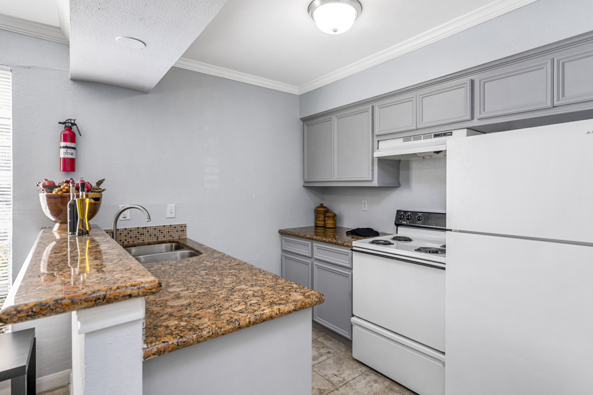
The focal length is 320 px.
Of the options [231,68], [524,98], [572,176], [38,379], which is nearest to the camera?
[572,176]

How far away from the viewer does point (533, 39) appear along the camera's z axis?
174 cm

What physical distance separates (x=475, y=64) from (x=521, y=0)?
1.29 feet

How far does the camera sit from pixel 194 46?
2.66 metres

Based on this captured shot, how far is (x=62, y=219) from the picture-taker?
2.06 metres

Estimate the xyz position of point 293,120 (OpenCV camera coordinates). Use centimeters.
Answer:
(-1, -86, 363)

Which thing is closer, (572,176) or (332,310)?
(572,176)

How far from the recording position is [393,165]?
291 centimetres

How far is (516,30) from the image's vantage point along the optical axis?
1.81 metres

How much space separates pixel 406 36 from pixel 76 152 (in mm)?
2583

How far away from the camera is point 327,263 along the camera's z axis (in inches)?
114

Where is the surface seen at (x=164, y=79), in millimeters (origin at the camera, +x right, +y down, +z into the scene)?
(-1110, -1003, 2847)

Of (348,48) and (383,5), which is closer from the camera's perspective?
(383,5)

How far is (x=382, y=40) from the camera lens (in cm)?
245

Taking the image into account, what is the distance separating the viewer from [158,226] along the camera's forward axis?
2830mm

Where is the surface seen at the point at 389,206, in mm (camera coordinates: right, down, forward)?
(902, 82, 3023)

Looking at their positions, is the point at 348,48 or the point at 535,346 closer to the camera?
the point at 535,346

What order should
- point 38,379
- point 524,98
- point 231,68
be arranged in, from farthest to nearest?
point 231,68
point 38,379
point 524,98

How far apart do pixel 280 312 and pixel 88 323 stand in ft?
1.80

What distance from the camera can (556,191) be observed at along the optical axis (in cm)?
136

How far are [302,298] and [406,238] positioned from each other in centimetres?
164

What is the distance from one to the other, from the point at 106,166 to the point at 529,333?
9.65ft

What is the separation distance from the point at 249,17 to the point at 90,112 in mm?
1393
